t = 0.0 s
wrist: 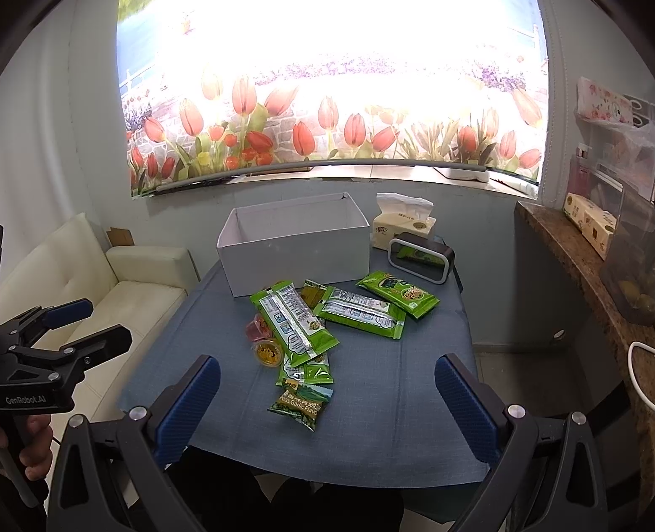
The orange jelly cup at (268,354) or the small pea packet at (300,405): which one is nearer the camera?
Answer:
The small pea packet.
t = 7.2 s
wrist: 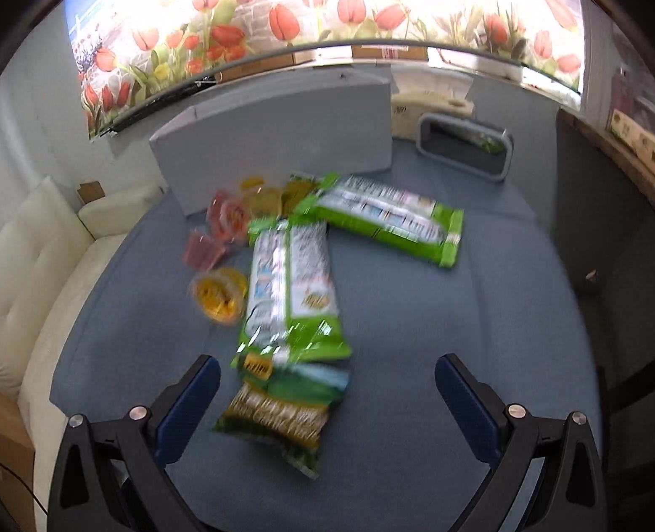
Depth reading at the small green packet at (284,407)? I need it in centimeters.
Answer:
The depth is 12.3 cm.
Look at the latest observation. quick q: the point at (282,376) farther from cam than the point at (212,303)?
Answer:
no
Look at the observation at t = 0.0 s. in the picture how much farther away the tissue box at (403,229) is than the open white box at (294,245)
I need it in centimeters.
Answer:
Around 9.0 cm deeper.
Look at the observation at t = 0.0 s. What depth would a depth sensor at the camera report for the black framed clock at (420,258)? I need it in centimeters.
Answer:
About 50.4 cm from the camera.
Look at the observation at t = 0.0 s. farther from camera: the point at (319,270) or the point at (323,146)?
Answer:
The point at (323,146) is further.
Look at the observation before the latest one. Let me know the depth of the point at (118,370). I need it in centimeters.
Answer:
The camera is 61.6 cm from the point at (118,370).
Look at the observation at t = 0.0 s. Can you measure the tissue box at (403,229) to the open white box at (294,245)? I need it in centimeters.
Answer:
Looks like 25.1 cm.
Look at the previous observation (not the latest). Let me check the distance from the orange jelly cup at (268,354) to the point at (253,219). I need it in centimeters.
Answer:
Estimated: 38.1 cm.
